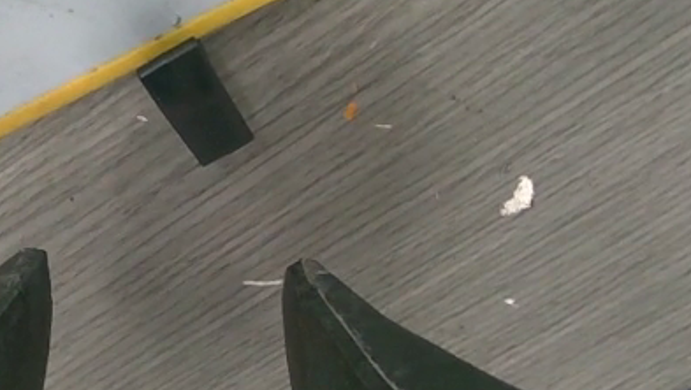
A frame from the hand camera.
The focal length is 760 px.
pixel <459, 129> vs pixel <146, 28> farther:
Pixel <459, 129>.
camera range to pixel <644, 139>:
19.2 cm.
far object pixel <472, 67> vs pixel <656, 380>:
Pixel <656, 380>.
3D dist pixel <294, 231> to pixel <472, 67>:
5.6 cm.
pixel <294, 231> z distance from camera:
19.0 cm.
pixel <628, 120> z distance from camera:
19.0 cm.
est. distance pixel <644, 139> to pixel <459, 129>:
4.2 cm.
